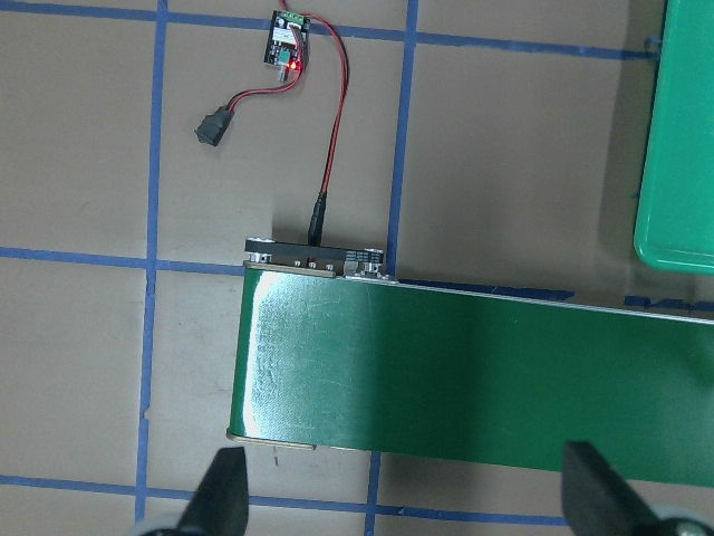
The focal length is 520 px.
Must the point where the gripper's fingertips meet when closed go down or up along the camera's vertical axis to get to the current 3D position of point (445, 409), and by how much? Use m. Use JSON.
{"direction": "down", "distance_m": 0.065}

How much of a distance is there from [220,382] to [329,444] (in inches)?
5.64

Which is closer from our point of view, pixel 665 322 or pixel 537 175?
pixel 665 322

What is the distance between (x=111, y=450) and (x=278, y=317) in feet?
0.833

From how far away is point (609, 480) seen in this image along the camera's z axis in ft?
0.396

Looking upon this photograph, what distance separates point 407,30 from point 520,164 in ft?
0.557

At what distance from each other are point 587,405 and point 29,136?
58.5 centimetres

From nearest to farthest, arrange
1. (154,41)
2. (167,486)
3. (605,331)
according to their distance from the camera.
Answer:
(605,331) < (154,41) < (167,486)

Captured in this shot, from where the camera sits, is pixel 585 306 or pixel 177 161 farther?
pixel 177 161

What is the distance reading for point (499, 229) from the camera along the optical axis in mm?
516

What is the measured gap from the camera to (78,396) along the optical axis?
0.531 metres

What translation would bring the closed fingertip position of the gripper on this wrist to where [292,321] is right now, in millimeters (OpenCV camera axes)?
(-71, -13, 288)

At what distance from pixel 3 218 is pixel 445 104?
1.486ft

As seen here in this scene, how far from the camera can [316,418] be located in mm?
455

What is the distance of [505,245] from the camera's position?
0.518 m

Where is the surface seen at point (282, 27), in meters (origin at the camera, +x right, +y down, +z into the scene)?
(-0.073, -0.229, 0.488)

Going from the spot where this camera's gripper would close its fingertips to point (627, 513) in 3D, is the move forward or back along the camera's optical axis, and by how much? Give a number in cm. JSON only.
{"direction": "back", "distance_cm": 5.0}

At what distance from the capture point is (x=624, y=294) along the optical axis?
522 millimetres

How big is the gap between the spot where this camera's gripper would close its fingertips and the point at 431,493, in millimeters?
423

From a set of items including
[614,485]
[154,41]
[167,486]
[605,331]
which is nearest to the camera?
[614,485]

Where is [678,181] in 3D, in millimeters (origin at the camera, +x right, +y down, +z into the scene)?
(314, -87, 509)

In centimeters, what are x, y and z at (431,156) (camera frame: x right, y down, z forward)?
(7.0, -11.2, 51.0)

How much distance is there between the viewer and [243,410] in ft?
1.489

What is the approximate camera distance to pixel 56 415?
0.533 m

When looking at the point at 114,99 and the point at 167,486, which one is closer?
the point at 114,99

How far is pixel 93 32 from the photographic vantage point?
499 mm

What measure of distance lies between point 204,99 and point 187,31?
0.216ft
